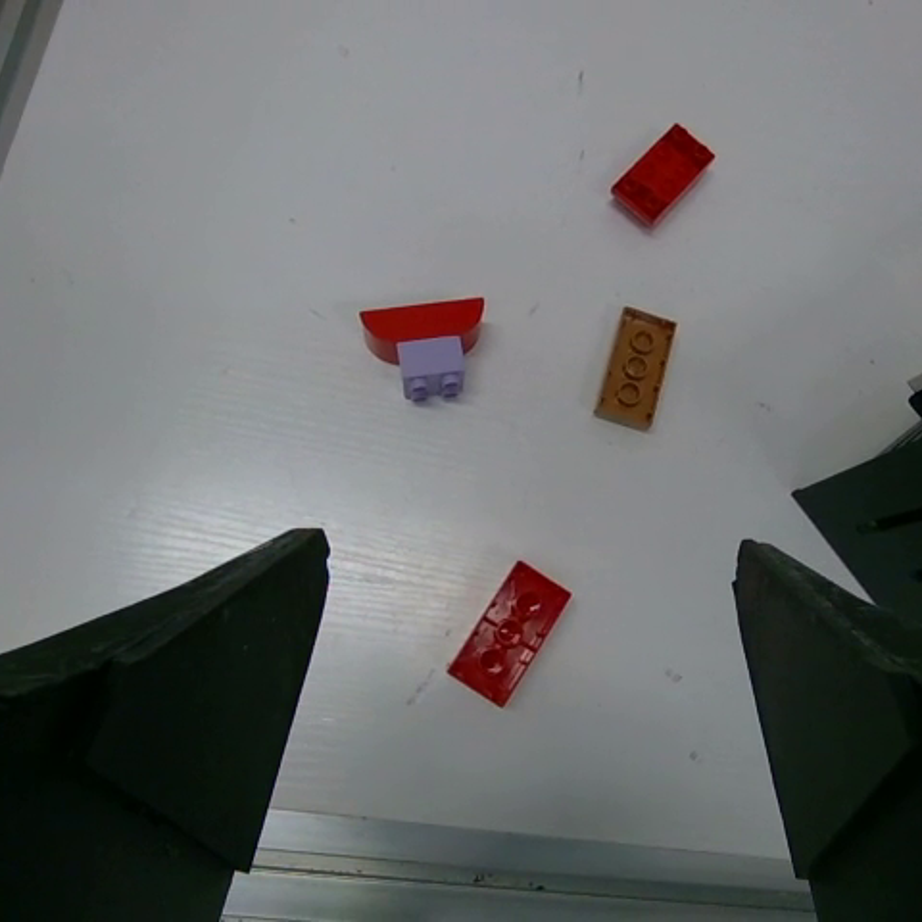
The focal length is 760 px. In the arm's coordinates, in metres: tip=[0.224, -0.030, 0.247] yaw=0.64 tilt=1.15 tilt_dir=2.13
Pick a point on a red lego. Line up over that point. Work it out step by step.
Red lego: pixel (515, 623)
Where the gripper would land: (461, 622)
Gap right in the image ≈ 0.024 m
Gap up in the image ≈ -0.001 m
Image right, in the arm's axes = (cos(yaw), sin(yaw)) = (cos(0.64), sin(0.64)) = (0.802, 0.597)
Image up, in the arm's axes = (-sin(yaw), cos(yaw)) = (-0.597, 0.802)
Move = gap right × image right + gap up × image up = 0.024 × (0.802, 0.597) + (-0.001) × (-0.597, 0.802) = (0.020, 0.014) m
New position = tip + move = (0.224, -0.030) + (0.020, 0.014) = (0.244, -0.016) m
Length of the move = √(0.020² + 0.014²) = 0.024 m
Lined up before the move (within 0.02 m)? 0.024 ≥ 0.02, so no
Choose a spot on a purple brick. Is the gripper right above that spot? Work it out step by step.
Purple brick: pixel (431, 363)
Where the gripper would land: (461, 622)
Gap right in the image ≈ -0.022 m
Gap up in the image ≈ 0.123 m
Image right, in the arm's axes = (cos(yaw), sin(yaw)) = (cos(0.64), sin(0.64)) = (0.802, 0.597)
Image up, in the arm's axes = (-sin(yaw), cos(yaw)) = (-0.597, 0.802)
Move = gap right × image right + gap up × image up = -0.022 × (0.802, 0.597) + 0.123 × (-0.597, 0.802) = (-0.091, 0.086) m
New position = tip + move = (0.224, -0.030) + (-0.091, 0.086) = (0.133, 0.056) m
Length of the move = √((-0.091)² + 0.086²) = 0.125 m
Lined up (within 0.02 m)? 0.125 ≥ 0.02, so no
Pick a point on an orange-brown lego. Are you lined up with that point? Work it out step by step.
Orange-brown lego: pixel (644, 335)
Where the gripper would land: (461, 622)
Gap right in the image ≈ 0.094 m
Gap up in the image ≈ 0.158 m
Image right, in the arm's axes = (cos(yaw), sin(yaw)) = (cos(0.64), sin(0.64)) = (0.802, 0.597)
Image up, in the arm's axes = (-sin(yaw), cos(yaw)) = (-0.597, 0.802)
Move = gap right × image right + gap up × image up = 0.094 × (0.802, 0.597) + 0.158 × (-0.597, 0.802) = (-0.019, 0.183) m
New position = tip + move = (0.224, -0.030) + (-0.019, 0.183) = (0.205, 0.153) m
Length of the move = √((-0.019)² + 0.183²) = 0.184 m
Lined up (within 0.02 m)? 0.184 ≥ 0.02, so no
